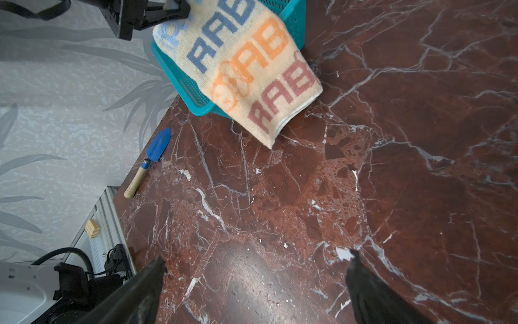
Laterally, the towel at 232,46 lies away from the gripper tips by 2.3 cm to the left.
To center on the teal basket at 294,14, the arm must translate right.
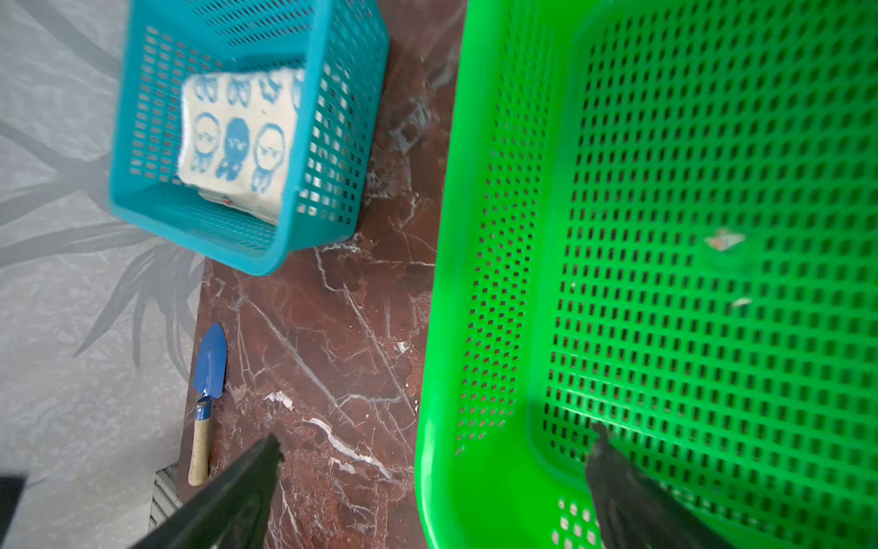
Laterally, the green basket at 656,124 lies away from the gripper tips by 14.6 cm to the right.
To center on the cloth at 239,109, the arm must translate left.
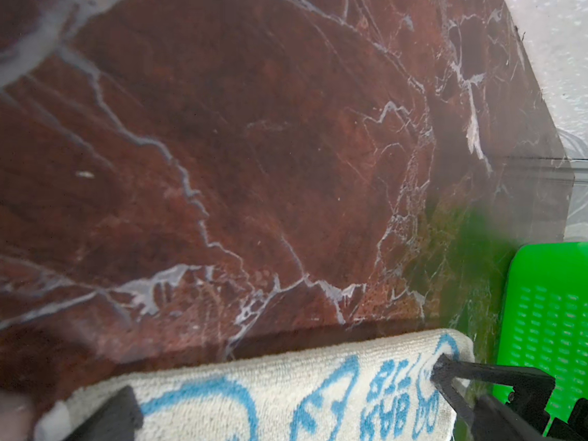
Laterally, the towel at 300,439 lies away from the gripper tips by 0.1 cm to the right.
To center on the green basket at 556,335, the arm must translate right.
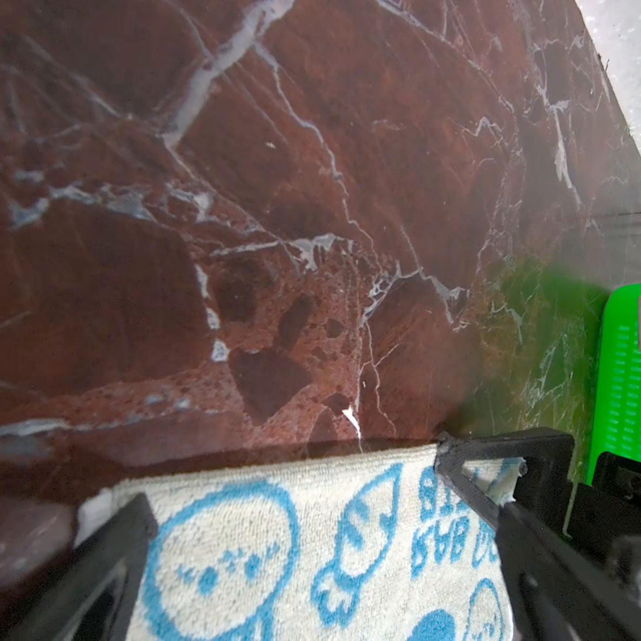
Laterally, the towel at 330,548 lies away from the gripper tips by 0.5 cm to the right.
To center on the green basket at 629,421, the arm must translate right.
